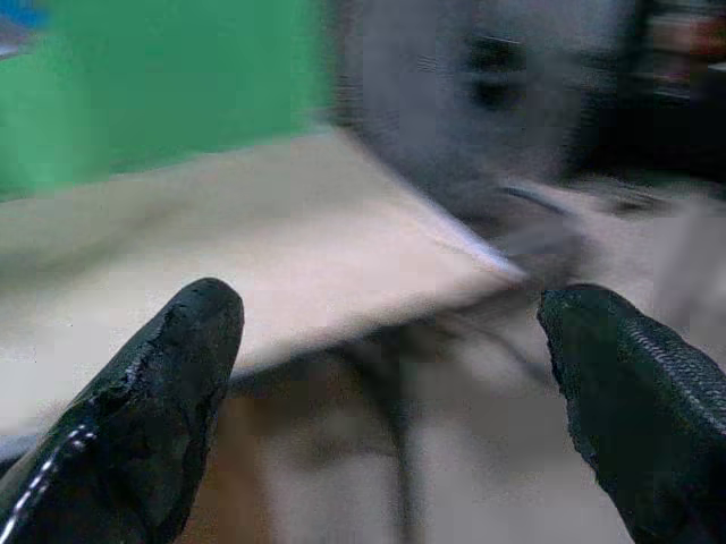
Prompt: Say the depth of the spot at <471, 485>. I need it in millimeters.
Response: 860 millimeters

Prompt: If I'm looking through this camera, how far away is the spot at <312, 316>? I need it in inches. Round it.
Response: 12 inches

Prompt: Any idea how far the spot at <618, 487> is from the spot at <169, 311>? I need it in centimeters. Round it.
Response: 8 centimeters

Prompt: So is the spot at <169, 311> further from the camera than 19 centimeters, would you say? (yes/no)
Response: no

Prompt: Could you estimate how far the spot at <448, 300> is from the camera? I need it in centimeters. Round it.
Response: 31 centimeters

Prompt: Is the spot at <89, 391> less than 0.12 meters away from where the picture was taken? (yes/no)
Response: yes

